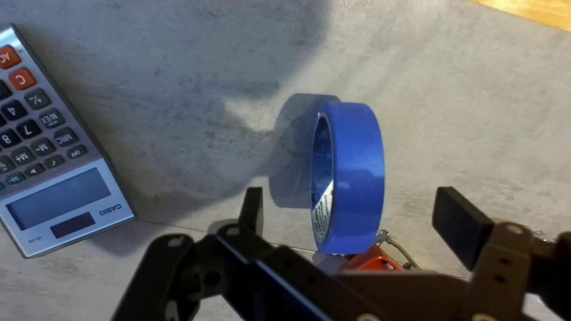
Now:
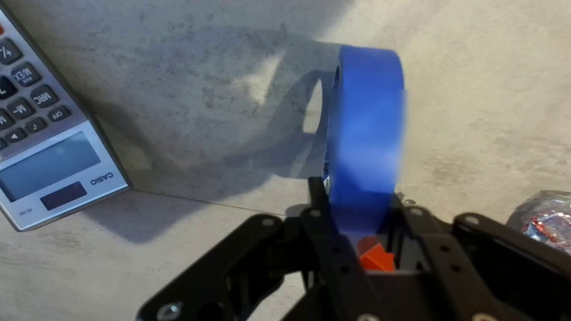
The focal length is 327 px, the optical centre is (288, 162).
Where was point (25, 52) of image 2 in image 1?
[53, 100]
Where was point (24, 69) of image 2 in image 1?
[51, 114]
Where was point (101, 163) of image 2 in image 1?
[111, 196]
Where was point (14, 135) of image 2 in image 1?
[33, 170]
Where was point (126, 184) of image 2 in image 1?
[132, 215]
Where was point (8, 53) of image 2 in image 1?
[38, 101]
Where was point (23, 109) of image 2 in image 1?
[45, 148]
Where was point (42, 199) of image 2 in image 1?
[52, 227]
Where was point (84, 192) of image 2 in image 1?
[93, 222]
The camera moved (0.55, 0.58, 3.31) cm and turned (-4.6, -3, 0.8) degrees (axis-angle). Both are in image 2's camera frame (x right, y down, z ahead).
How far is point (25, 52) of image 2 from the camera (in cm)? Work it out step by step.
Match in image 1: (53, 100)
Lens distortion: small
Corrected for the turn = (53, 100) rotated by (4.6, 3, -0.8) degrees = (73, 78)
Parallax in x = 73 - 25 = 48 px
Pixels from centre = 73 - 288 = -215 px
Depth = (focal length * move right - pixels from centre * move ahead) / parallax = (327 * 0.55 - (-215) * 3.31) / 48 = (179.85 - (-711.65)) / 48 = 891.5 / 48 = 18.6 cm
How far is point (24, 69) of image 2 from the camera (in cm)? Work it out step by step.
Match in image 1: (51, 114)
Lens distortion: small
Corrected for the turn = (51, 114) rotated by (4.6, 3, -0.8) degrees = (72, 92)
Parallax in x = 72 - 24 = 48 px
Pixels from centre = 72 - 288 = -216 px
Depth = (focal length * move right - pixels from centre * move ahead) / parallax = (327 * 0.55 - (-216) * 3.31) / 48 = (179.85 - (-714.96)) / 48 = 894.81 / 48 = 18.6 cm
